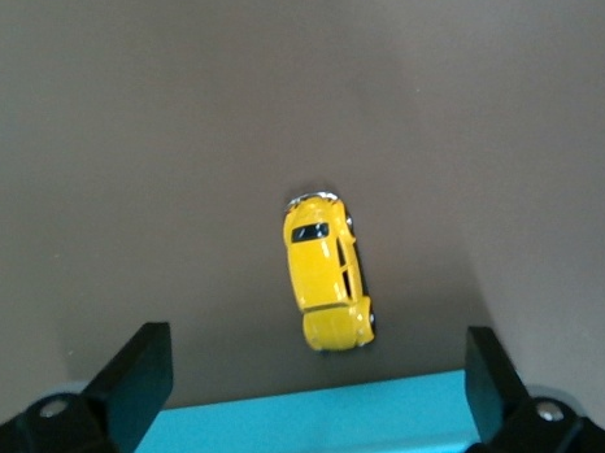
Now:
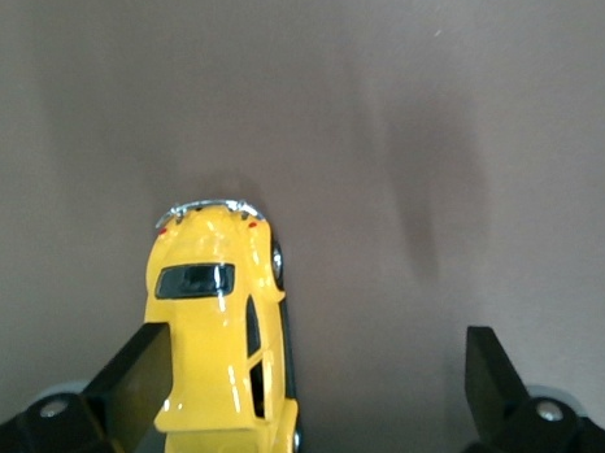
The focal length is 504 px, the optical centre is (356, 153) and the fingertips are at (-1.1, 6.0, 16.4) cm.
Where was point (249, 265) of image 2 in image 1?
[336, 223]
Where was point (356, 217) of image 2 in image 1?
[388, 194]
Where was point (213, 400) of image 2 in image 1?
[325, 292]
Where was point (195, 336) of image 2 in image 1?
[312, 260]
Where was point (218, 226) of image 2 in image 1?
[317, 206]
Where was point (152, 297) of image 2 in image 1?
[290, 243]
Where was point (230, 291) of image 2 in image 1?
[327, 236]
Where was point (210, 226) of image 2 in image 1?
[313, 206]
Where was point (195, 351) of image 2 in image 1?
[313, 268]
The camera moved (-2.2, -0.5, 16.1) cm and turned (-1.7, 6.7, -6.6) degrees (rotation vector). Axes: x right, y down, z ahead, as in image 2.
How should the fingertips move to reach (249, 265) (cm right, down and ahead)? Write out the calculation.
Match in image 1: (336, 223)
Lens distortion: small
Corrected for the turn = (336, 223) rotated by (1.7, -6.7, 6.6) degrees = (270, 202)
Shift in y = 202 − 265 = -63 px
Pixels from centre = 202 − 153 = 49 px
Depth = (focal length × move down − pixels from centre × move ahead) ÷ shift = (504 × (-0.5) − 49 × 16.1) ÷ (-63) = (-252 − 788.9) ÷ (-63) = -1040.9 ÷ (-63) = 16.5 cm
Right of the camera = (x − centre x) × depth ÷ focal length = (249 − 356) × 16.5 ÷ 504 = -3.5 cm
Down from the camera = (y − centre y) × depth ÷ focal length = (265 − 153) × 16.5 ÷ 504 = 3.7 cm
Offset = (right, down, depth) − fingertips = (-3.5, 3.7, 16.5) − (-1.1, 6.0, 16.4) = (-2.4, -2.3, 0.1) cm
Between the fingers? no
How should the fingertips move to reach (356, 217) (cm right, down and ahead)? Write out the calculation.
Match in image 1: (388, 194)
Lens distortion: small
Corrected for the turn = (388, 194) rotated by (1.7, -6.7, 6.6) degrees = (325, 179)
Shift in y = 179 − 217 = -38 px
Pixels from centre = 179 − 153 = 26 px
Depth = (focal length × move down − pixels from centre × move ahead) ÷ shift = (504 × (-0.5) − 26 × 16.1) ÷ (-38) = (-252 − 418.6) ÷ (-38) = -670.6 ÷ (-38) = 17.6 cm
Right of the camera = (x − centre x) × depth ÷ focal length = (356 − 356) × 17.6 ÷ 504 = 0.0 cm
Down from the camera = (y − centre y) × depth ÷ focal length = (217 − 153) × 17.6 ÷ 504 = 2.2 cm
Offset = (right, down, depth) − fingertips = (0.0, 2.2, 17.6) − (-1.1, 6.0, 16.4) = (1.1, -3.8, 1.2) cm
Between the fingers? no
